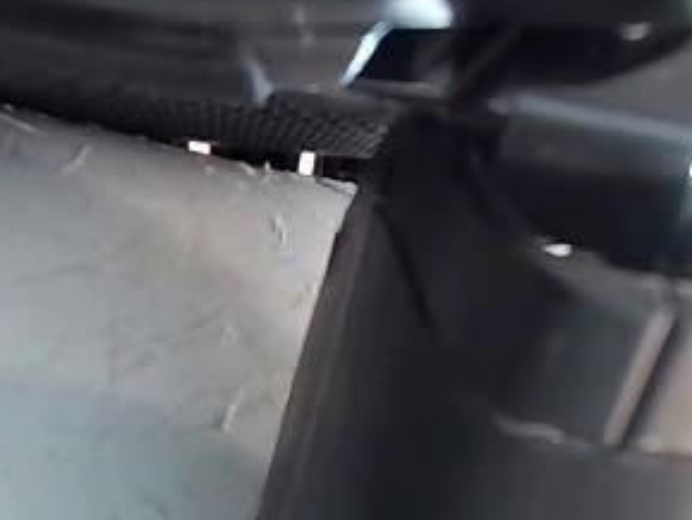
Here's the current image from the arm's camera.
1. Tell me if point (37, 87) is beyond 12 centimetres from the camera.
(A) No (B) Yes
A
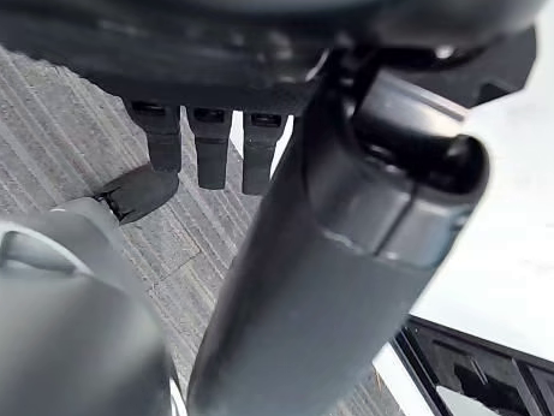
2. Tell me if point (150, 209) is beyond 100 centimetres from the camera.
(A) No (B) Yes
A
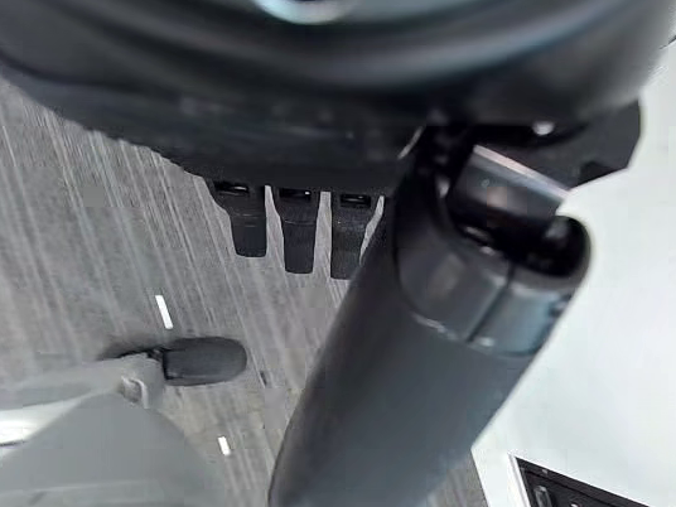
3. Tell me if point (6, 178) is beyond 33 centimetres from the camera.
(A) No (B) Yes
B
